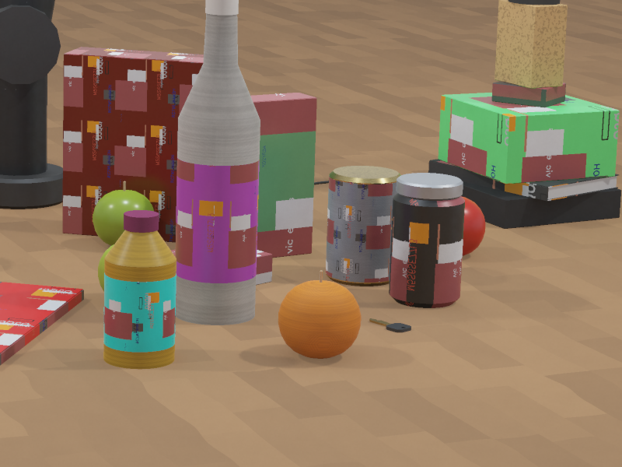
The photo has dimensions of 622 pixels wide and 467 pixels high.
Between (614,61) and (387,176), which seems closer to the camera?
(387,176)

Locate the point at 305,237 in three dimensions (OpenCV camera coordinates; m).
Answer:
(-0.005, 0.005, 2.172)

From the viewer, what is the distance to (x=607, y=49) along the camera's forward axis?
3.861m

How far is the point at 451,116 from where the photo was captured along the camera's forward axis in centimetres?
242.1

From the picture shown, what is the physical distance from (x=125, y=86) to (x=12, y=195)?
23.8 cm

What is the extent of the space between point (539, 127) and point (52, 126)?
82.5 cm

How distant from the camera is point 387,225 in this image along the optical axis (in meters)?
2.041

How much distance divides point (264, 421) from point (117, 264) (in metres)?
0.209

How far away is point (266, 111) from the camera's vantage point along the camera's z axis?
2.113 metres

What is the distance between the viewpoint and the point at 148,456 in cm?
153.3

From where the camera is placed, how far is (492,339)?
1.877 meters

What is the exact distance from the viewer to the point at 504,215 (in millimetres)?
2324

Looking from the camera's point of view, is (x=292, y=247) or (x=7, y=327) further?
(x=292, y=247)

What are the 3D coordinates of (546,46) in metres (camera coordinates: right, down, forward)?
(0.271, -0.216, 2.362)

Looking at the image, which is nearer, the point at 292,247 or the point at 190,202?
the point at 190,202

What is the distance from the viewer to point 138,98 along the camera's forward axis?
2.183 metres

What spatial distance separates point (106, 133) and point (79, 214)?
96mm
